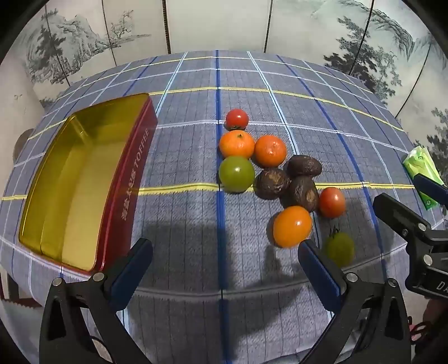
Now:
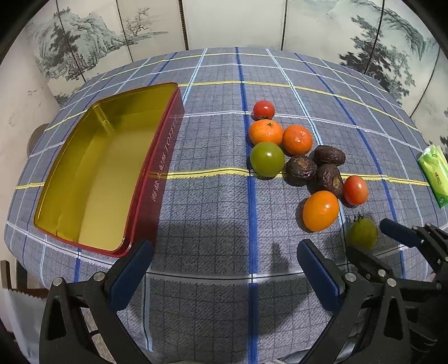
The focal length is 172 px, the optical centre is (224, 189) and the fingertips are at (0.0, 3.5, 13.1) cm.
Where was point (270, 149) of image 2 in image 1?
[238, 164]
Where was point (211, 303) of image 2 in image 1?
[183, 319]
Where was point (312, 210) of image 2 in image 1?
[282, 226]
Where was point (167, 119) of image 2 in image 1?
[137, 133]
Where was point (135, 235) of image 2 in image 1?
[106, 254]
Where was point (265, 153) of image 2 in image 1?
[233, 169]
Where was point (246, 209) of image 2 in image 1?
[214, 226]
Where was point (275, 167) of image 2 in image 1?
[244, 183]
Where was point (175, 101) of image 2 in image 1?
[147, 113]
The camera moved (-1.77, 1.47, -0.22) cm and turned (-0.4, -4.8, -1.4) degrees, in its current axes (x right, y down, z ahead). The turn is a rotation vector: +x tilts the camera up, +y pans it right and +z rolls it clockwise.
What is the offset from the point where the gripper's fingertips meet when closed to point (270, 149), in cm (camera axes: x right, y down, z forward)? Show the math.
In image 1: (238, 164)
Lens distortion: too large to triangulate
Estimated depth ≈ 16.0 cm
Right of the camera ≈ 4.4 cm
Down from the camera ≈ -3.9 cm
Offset = (right, down, depth) − fingertips = (4.4, -3.9, 16.0) − (0.0, 3.5, 13.1) = (4.4, -7.4, 2.9) cm
Between the fingers? no
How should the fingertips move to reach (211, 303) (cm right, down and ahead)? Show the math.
In image 1: (183, 319)
Lens distortion: too large to triangulate
Estimated depth ≈ 12.4 cm
Right of the camera ≈ -1.2 cm
Down from the camera ≈ 9.8 cm
Offset = (right, down, depth) − fingertips = (-1.2, 9.8, 12.4) − (0.0, 3.5, 13.1) = (-1.2, 6.3, -0.7) cm
Between the fingers? no
